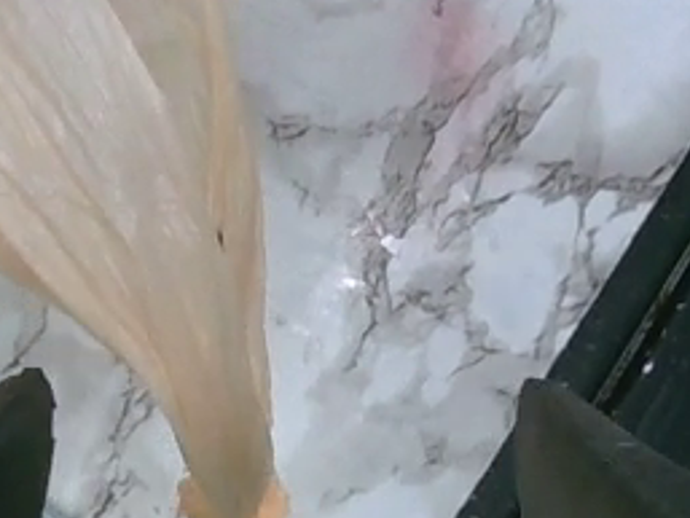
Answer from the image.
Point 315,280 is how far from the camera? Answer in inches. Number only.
13.4

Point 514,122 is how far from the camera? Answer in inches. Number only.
14.5

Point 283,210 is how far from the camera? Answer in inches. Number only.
13.3

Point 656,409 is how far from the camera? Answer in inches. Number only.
15.0

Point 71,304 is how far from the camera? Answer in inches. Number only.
6.4

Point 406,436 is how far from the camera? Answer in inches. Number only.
13.7

